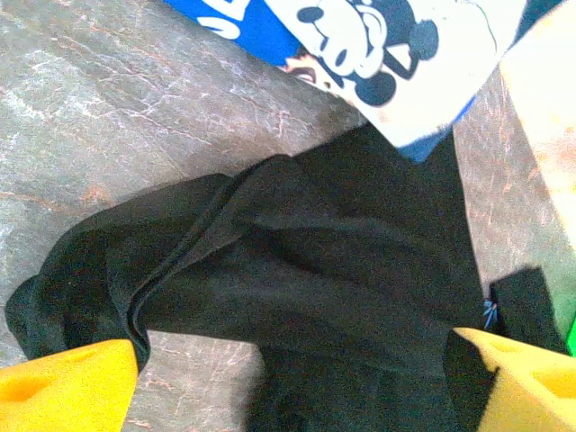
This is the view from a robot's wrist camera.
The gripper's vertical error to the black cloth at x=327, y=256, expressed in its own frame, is 8.5 cm down.
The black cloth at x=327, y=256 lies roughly 20.2 cm from the fingertips.
